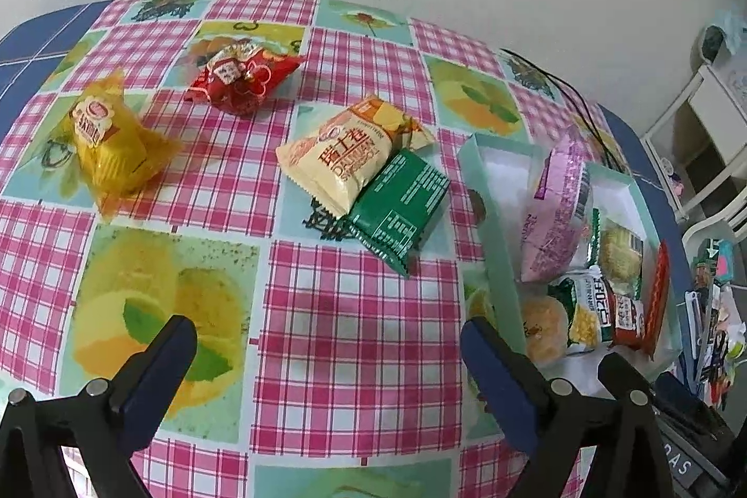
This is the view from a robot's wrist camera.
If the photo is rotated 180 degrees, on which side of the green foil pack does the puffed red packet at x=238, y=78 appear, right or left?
right
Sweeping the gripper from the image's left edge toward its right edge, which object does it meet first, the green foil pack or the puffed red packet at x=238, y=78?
the puffed red packet
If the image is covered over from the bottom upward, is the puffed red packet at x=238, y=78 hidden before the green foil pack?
no
